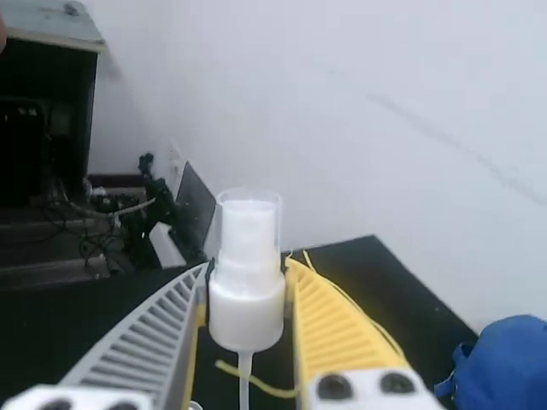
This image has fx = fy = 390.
[INFO] point (x=396, y=390) z-depth (inches): 2.9
[INFO] distance from camera to point (x=479, y=84) (inches): 23.3
[INFO] est. distance point (x=479, y=84) to point (x=51, y=237) (inches): 59.4
[INFO] point (x=251, y=56) depth (inches): 41.6
[INFO] farther one between point (x=369, y=207) and point (x=495, y=213): point (x=369, y=207)
[INFO] further back: point (x=304, y=137) or point (x=51, y=237): point (x=51, y=237)
[INFO] point (x=396, y=390)–point (x=369, y=207) distance (inches): 28.6
